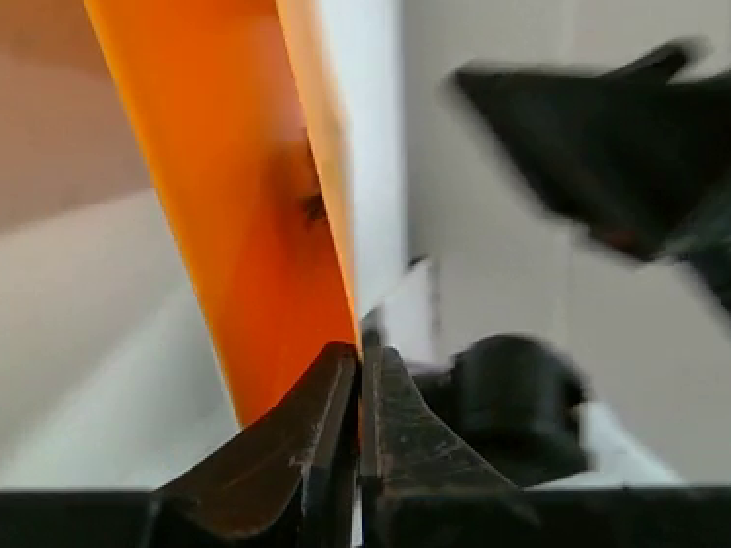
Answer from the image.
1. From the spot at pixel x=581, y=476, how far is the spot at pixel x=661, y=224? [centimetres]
21.2cm
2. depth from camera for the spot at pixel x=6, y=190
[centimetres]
21.7cm
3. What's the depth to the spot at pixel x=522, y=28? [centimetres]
69.3cm
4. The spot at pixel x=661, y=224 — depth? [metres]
0.273m
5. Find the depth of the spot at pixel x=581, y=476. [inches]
17.2in
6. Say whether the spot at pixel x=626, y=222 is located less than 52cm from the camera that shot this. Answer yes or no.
Yes
